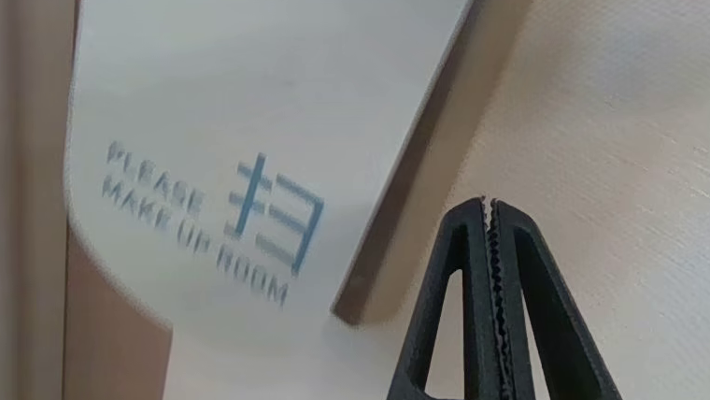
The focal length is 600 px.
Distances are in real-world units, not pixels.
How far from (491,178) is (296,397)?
0.438 ft

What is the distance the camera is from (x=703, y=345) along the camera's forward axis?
13.4 cm

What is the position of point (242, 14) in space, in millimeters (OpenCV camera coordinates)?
(-25, -42, 144)

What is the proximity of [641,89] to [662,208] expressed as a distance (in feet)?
0.09

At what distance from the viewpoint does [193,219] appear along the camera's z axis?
0.16 metres

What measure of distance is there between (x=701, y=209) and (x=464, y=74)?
68mm

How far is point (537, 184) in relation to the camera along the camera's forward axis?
0.501 ft

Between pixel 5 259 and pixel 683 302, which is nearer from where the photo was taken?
pixel 683 302

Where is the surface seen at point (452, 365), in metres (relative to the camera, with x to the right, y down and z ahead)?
(0.034, 0.057, 0.203)

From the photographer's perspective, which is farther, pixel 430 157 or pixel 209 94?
pixel 430 157

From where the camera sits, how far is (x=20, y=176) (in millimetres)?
564

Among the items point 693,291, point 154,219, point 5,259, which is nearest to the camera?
point 693,291

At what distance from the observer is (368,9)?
0.448 feet

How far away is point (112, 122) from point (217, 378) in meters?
0.15

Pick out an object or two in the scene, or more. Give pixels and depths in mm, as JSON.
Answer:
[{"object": "sign", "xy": [219, 148], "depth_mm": 149}]

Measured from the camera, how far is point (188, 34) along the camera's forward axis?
147mm

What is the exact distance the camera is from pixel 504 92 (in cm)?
15.4

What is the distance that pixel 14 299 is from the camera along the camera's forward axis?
618 mm
